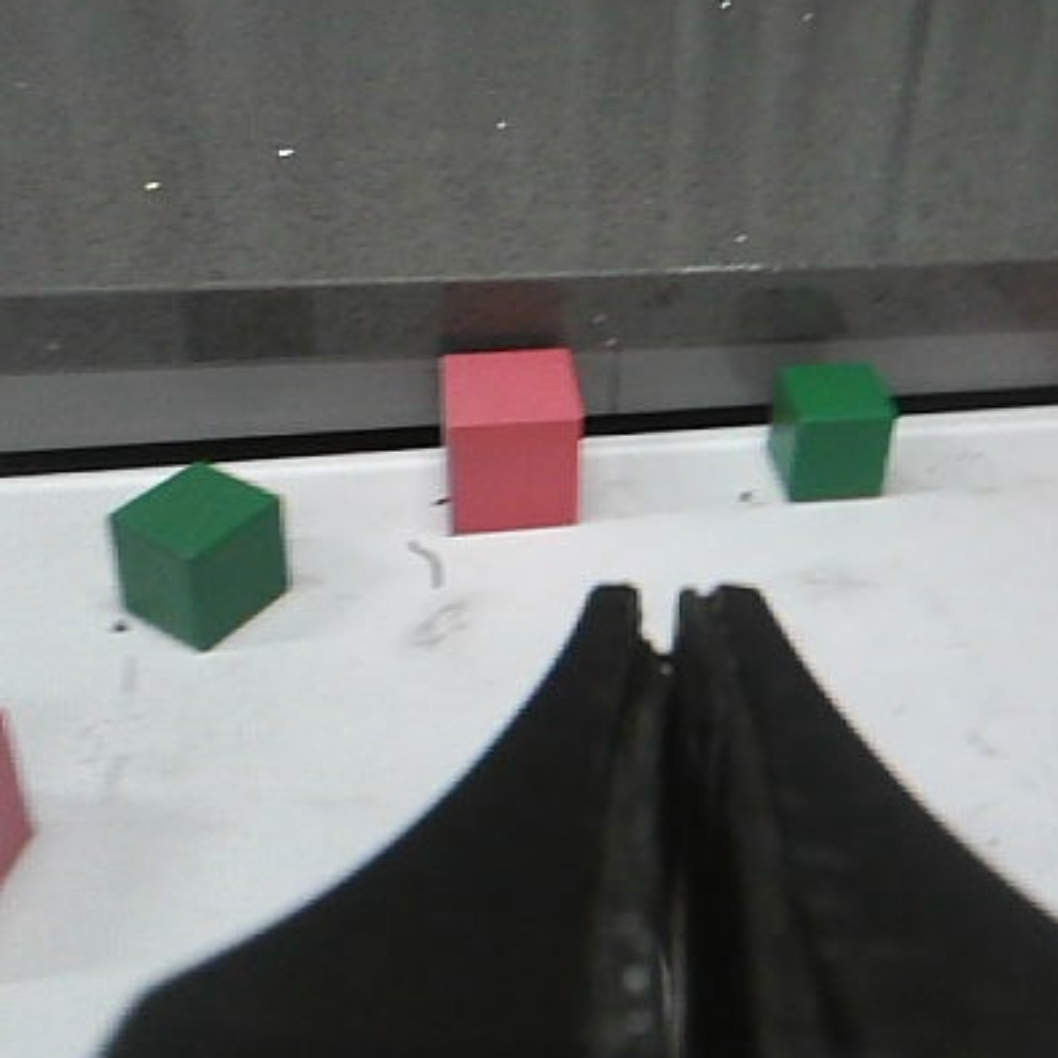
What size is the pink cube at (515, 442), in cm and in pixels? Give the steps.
Real span ≈ 8.1 cm
Opposite edges: (509, 353), (521, 527)
Span in pixels = √((521 − 509)² + (527 − 353)²) = 174 px
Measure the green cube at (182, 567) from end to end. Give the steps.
Real span ≈ 7.3 cm
Opposite edges: (124, 602), (280, 508)
Span in pixels = √((280 − 124)² + (602 − 508)²) = 182 px
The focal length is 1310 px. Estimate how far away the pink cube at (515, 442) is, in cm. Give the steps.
Distance = focal length × real span ÷ span in pixels = 1310 × 8.1 ÷ 174 = 61.0 cm
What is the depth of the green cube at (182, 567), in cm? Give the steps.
Distance = focal length × real span ÷ span in pixels = 1310 × 7.3 ÷ 182 = 52.5 cm
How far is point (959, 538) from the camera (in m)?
0.621
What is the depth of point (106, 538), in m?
0.581
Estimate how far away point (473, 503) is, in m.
0.592
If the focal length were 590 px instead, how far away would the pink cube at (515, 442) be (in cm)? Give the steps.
Distance = focal length × real span ÷ span in pixels = 590 × 8.1 ÷ 174 = 27.5 cm
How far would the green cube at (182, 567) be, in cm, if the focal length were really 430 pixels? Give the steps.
Distance = focal length × real span ÷ span in pixels = 430 × 7.3 ÷ 182 = 17.2 cm
